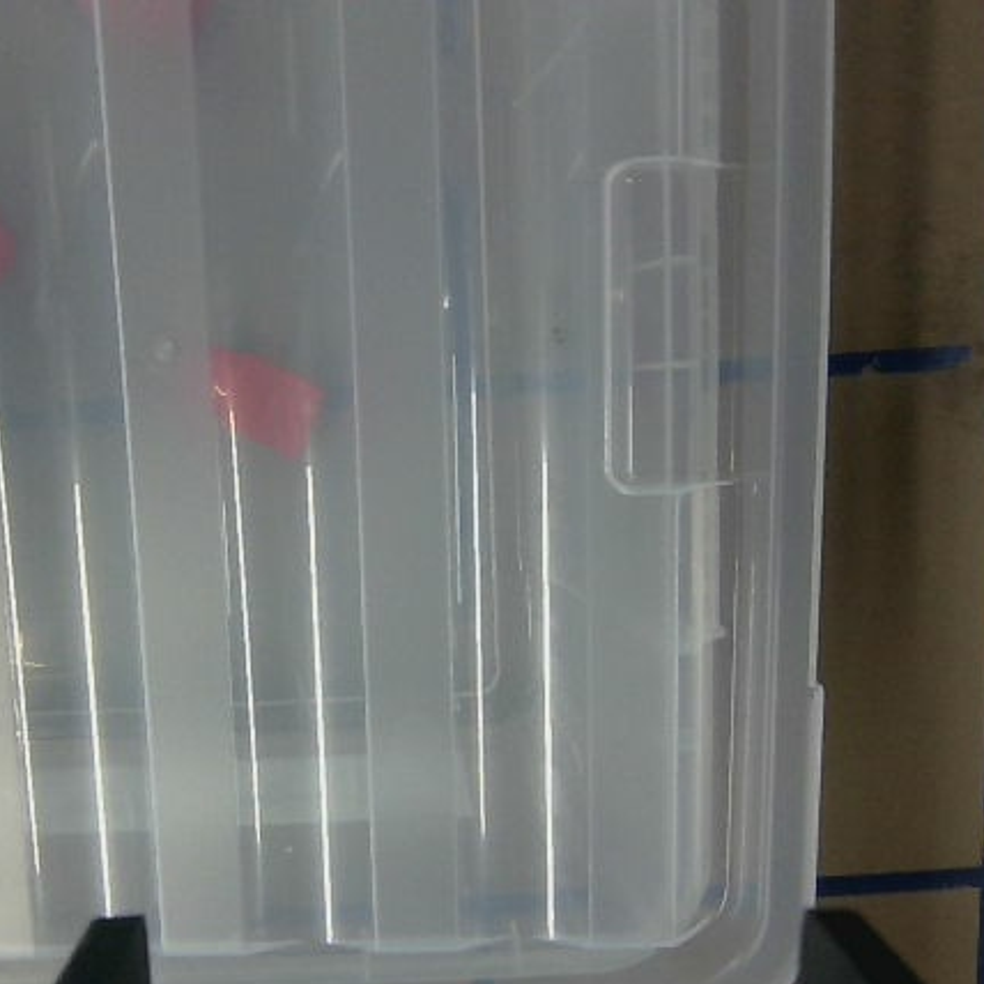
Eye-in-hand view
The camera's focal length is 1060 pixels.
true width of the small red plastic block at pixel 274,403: 2.7 cm.
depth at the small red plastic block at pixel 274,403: 37.2 cm.
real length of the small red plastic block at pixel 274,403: 4.0 cm.
